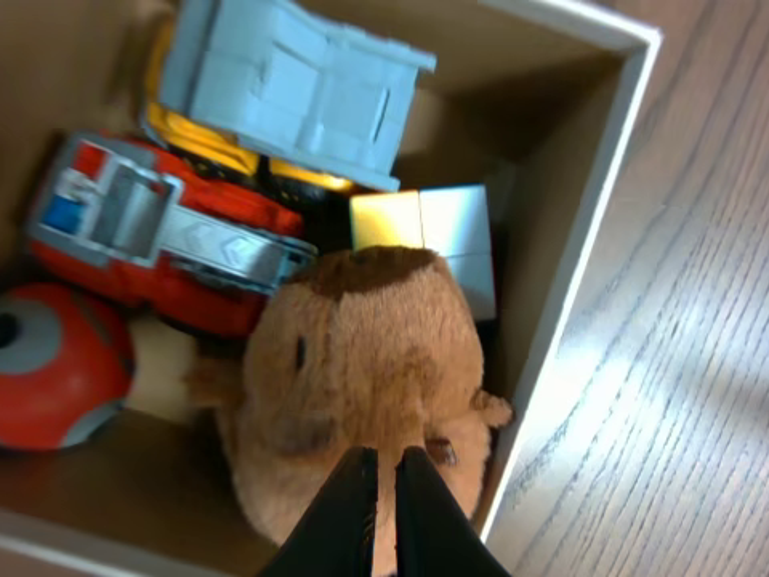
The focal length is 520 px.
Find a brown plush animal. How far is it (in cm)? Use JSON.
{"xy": [359, 375], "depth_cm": 12.6}
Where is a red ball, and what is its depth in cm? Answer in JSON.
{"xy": [39, 366], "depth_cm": 16.9}
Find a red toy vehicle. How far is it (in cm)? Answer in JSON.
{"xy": [162, 238], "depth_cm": 16.2}
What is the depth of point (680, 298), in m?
0.245
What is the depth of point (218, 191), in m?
0.171
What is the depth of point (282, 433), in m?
0.136
